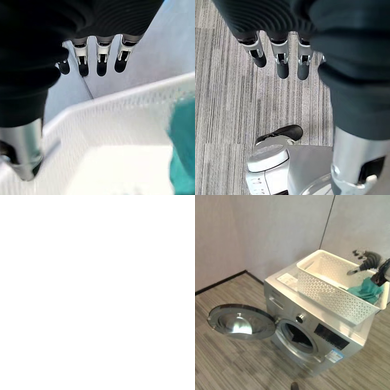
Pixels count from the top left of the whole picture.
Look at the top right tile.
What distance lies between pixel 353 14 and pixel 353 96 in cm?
3.0

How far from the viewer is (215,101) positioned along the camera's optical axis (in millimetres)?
548

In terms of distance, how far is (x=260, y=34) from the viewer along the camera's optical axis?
0.586 meters

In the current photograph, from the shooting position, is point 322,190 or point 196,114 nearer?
point 322,190

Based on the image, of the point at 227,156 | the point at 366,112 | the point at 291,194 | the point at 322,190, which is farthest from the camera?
the point at 227,156

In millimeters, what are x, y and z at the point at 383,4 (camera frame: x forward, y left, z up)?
(45, -27, 28)

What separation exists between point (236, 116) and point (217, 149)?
13.4 cm

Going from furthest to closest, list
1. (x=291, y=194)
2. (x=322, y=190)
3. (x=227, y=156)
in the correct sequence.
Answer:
(x=227, y=156)
(x=291, y=194)
(x=322, y=190)

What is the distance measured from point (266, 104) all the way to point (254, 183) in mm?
358

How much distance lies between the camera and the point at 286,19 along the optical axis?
0.259 ft

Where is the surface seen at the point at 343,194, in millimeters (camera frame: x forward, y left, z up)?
(94, -34, -65)

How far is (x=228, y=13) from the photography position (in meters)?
0.080

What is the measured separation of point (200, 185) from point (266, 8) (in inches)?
25.12

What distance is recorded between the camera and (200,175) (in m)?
0.514

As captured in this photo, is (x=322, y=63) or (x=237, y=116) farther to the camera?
(x=237, y=116)

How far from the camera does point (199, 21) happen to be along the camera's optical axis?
58.4 cm

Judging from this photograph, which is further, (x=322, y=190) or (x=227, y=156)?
(x=227, y=156)

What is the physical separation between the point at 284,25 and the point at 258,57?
9.5 centimetres

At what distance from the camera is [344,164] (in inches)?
3.26

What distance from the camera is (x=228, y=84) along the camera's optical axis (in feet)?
1.811

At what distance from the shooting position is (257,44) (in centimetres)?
14.6

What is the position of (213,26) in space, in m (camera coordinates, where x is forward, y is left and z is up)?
(0.581, 0.297, 0.265)

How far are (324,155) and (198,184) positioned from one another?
0.550 m
